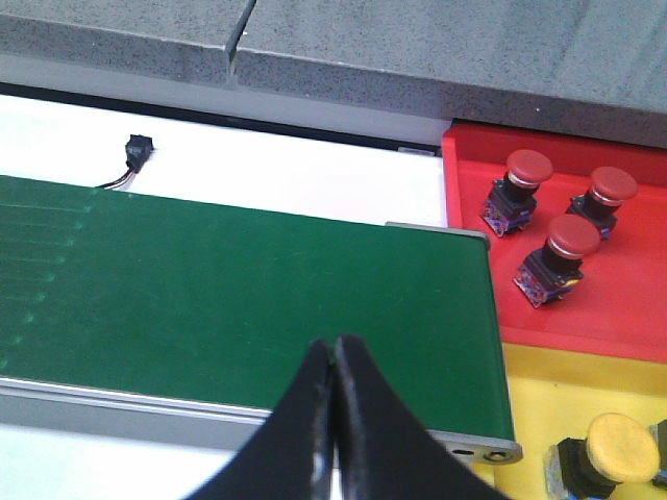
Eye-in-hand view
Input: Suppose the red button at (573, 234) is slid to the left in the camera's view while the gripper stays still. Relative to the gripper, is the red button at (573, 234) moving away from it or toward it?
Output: Toward it
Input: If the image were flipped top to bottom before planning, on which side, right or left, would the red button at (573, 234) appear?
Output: Right
